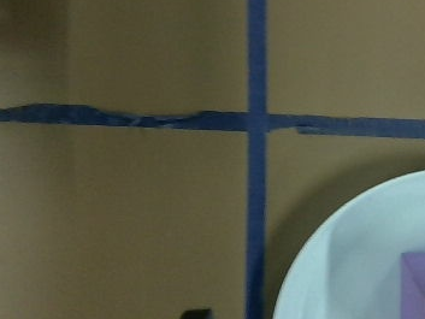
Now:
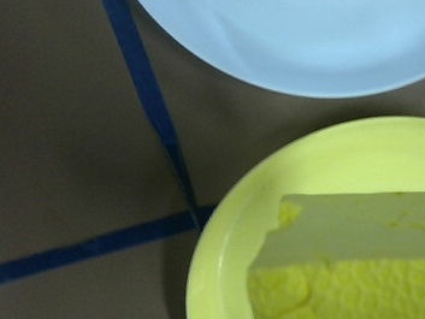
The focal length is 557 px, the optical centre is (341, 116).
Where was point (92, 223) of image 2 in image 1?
out of view
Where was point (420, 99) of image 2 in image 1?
out of view
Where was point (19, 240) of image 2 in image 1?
out of view
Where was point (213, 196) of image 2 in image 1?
out of view
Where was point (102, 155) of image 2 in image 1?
out of view
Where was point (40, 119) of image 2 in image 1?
out of view
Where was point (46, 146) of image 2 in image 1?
out of view
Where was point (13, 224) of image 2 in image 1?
out of view
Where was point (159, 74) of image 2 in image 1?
out of view
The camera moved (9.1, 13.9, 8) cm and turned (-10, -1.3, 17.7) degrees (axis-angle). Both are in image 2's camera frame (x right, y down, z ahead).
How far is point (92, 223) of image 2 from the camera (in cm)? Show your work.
Same point in image 1: out of view, so can't triangulate
Estimated depth ≈ 26.5 cm
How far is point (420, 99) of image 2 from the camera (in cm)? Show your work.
Same point in image 1: out of view, so can't triangulate
Estimated depth ≈ 26.1 cm
